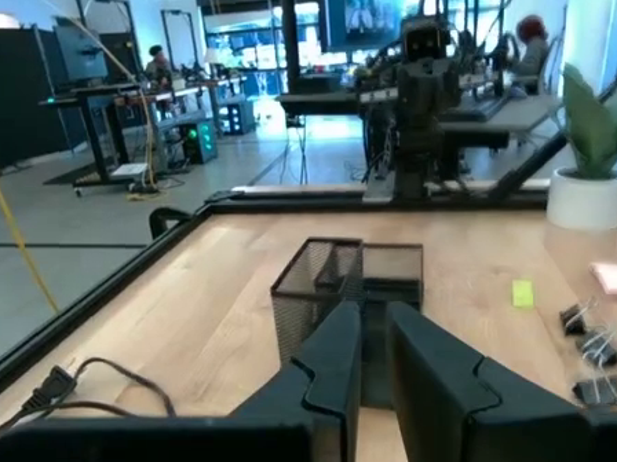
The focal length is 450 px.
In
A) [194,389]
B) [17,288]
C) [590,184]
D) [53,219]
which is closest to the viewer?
[194,389]

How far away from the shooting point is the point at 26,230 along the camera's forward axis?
3323mm

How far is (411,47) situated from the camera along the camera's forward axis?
0.577 metres

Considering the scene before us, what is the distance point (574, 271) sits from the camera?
50.2cm

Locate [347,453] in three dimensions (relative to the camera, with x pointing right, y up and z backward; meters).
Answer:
(0.006, -0.034, -0.068)

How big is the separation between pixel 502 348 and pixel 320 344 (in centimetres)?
36.1

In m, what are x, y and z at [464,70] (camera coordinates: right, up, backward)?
(0.196, 0.200, -0.551)

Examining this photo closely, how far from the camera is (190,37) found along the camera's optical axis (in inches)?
181.03

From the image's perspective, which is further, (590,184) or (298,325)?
(590,184)

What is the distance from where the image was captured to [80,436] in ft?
0.117

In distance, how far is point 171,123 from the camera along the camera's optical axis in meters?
4.175

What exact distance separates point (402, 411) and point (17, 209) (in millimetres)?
4494

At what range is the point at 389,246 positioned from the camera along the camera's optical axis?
49.9 centimetres

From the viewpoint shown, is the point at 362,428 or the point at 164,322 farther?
the point at 164,322

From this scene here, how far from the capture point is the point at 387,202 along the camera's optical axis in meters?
0.743

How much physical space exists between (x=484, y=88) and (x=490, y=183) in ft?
0.814

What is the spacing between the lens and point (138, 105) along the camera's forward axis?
13.270 ft

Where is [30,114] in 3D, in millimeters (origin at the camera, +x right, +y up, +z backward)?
(-2935, 1231, -4833)

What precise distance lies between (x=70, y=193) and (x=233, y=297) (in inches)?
165.44

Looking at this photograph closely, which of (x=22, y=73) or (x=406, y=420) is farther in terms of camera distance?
(x=22, y=73)

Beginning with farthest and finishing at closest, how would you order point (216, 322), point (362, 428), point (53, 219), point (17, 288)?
point (53, 219) → point (17, 288) → point (216, 322) → point (362, 428)

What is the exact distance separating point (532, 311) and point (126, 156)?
14.166ft

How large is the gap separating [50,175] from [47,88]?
93.3cm
